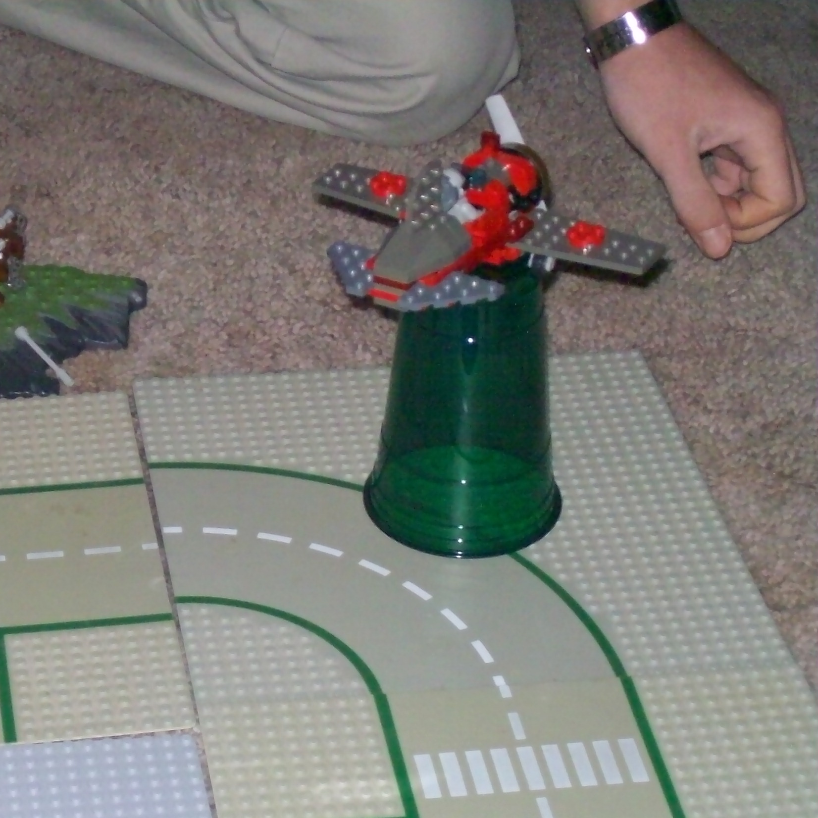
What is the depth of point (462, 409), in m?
1.101
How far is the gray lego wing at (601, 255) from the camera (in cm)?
108.4
